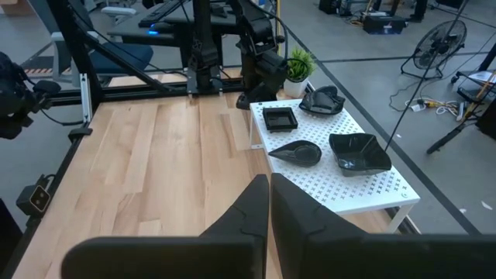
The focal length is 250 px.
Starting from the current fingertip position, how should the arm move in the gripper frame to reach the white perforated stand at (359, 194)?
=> Right: 17.2 cm, down: 16.8 cm, forward: 25.4 cm
